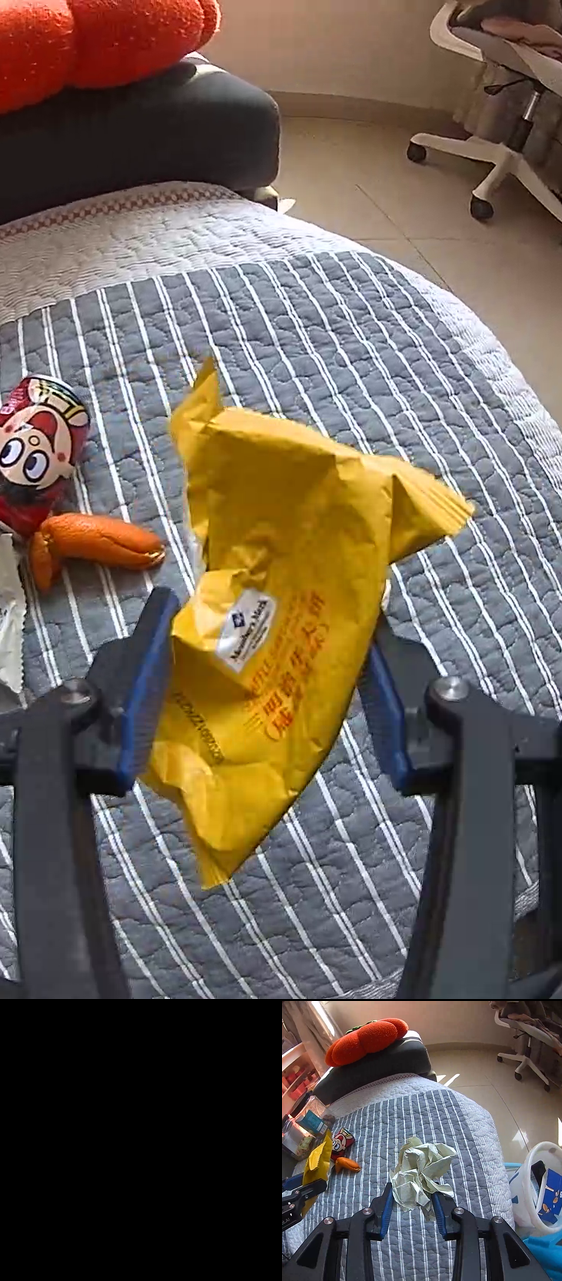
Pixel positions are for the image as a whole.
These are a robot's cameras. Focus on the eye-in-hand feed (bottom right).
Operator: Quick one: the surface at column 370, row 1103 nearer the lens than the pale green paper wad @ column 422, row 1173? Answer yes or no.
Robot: No.
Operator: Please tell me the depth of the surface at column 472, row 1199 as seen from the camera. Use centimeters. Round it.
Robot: 21 centimeters.
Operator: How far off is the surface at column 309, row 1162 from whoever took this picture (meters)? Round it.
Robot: 0.11 meters.
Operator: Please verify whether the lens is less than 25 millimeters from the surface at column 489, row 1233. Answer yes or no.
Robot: No.
